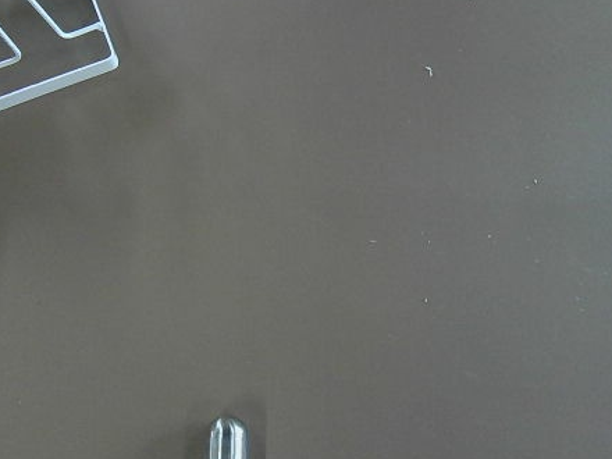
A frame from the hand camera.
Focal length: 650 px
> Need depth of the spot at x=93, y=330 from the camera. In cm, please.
The spot at x=93, y=330 sits about 39.8 centimetres away.
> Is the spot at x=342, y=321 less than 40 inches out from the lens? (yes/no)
Yes.
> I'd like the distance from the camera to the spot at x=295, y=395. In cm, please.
The spot at x=295, y=395 sits about 39.7 centimetres away.
